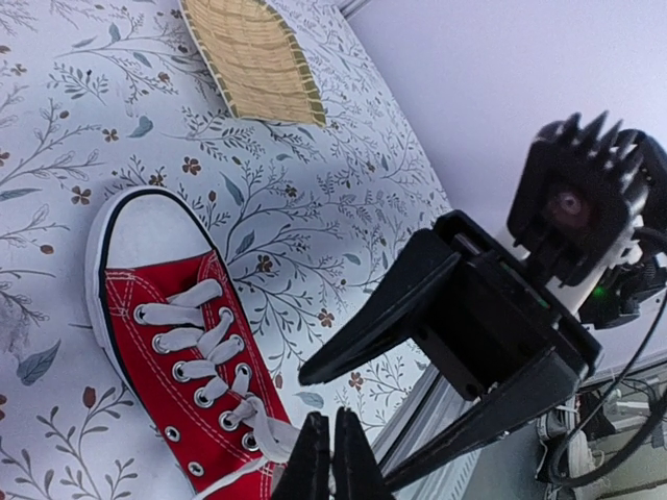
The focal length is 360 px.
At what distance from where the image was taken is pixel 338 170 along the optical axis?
0.412m

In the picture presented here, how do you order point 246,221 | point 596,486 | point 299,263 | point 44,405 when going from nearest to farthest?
point 44,405 → point 246,221 → point 299,263 → point 596,486

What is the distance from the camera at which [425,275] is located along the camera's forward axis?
0.139 metres

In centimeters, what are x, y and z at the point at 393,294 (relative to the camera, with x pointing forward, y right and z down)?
(13.7, 2.5, 1.9)

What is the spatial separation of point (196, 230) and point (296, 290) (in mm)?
120

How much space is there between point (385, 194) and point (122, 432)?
0.414 m

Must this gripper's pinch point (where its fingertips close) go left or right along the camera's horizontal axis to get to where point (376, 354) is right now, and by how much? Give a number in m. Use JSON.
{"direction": "right", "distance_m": 0.021}

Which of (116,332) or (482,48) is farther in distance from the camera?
(482,48)

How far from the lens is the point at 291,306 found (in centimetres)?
27.9

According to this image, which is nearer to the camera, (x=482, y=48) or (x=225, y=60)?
(x=225, y=60)

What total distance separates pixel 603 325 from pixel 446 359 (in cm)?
13.7

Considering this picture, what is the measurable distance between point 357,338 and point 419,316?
0.154ft

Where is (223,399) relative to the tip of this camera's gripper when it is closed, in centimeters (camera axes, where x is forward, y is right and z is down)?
(5.8, -5.1, 2.1)

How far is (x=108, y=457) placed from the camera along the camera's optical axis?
13.9 centimetres

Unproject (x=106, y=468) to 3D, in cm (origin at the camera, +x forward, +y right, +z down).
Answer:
(13.5, -11.7, 11.7)

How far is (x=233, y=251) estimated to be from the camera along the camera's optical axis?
10.14 inches

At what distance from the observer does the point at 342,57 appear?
0.577 meters

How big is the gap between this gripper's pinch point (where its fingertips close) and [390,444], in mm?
254

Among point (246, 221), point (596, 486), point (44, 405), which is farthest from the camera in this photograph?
point (596, 486)

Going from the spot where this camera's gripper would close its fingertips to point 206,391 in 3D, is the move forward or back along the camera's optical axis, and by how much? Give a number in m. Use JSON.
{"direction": "forward", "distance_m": 0.055}

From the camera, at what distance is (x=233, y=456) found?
141 mm

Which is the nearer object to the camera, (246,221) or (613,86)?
(246,221)

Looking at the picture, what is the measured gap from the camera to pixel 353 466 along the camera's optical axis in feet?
0.214

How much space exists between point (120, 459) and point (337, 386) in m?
0.181

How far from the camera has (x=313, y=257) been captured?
0.321 meters

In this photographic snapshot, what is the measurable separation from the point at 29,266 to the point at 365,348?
0.595ft

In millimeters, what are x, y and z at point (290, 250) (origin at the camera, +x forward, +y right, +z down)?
(303, -35, 5)
